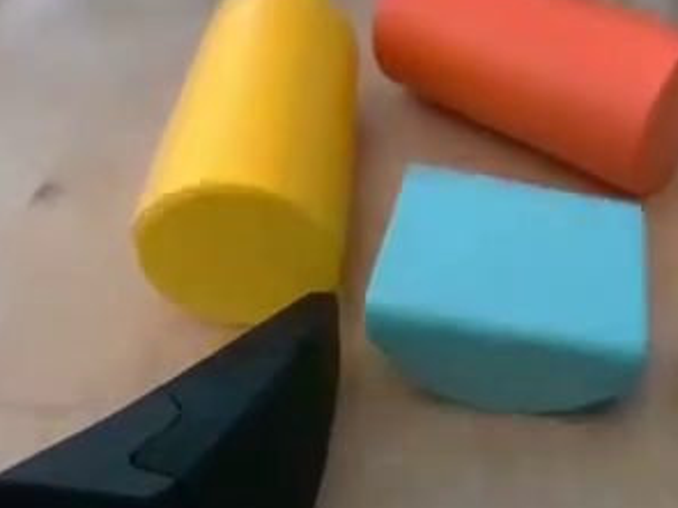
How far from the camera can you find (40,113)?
0.17 metres

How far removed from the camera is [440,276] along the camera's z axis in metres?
0.10

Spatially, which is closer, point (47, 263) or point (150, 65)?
point (47, 263)

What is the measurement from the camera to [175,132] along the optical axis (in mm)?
119

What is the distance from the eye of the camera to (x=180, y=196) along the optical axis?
107 millimetres

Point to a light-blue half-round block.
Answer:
[506, 288]

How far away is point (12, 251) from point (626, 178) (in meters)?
0.11

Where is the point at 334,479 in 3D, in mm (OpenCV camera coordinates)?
(0, 30, 101)

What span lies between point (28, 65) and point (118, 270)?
3.26 inches

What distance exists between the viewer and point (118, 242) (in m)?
0.14

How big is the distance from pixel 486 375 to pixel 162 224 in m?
0.05

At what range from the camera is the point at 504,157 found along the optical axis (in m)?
0.14

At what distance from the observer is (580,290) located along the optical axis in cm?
9.5

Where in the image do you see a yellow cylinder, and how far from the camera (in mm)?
(251, 145), 110 mm

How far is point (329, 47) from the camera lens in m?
0.14

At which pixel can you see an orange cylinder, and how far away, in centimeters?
(543, 63), 12.5 centimeters

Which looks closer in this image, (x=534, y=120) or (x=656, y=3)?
(x=534, y=120)

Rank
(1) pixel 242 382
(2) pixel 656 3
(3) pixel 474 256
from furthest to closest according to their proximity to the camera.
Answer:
(2) pixel 656 3 > (3) pixel 474 256 > (1) pixel 242 382

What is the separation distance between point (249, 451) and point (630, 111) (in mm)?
82

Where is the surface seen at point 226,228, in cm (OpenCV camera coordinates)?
(-1.6, -0.4, 10.9)
